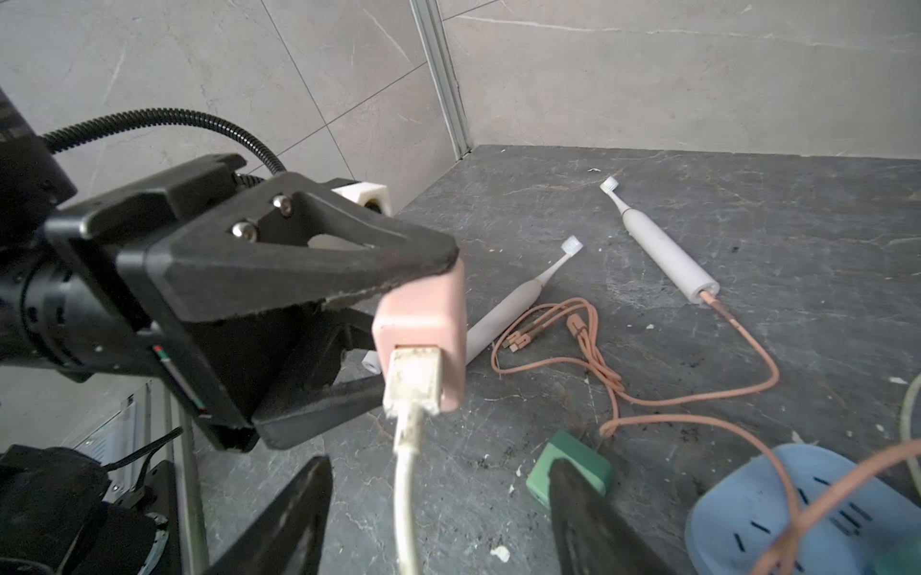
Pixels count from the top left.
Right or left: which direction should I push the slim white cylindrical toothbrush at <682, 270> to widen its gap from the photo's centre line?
Right.

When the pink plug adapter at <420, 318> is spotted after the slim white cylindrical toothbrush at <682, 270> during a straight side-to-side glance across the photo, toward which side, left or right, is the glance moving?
Left.

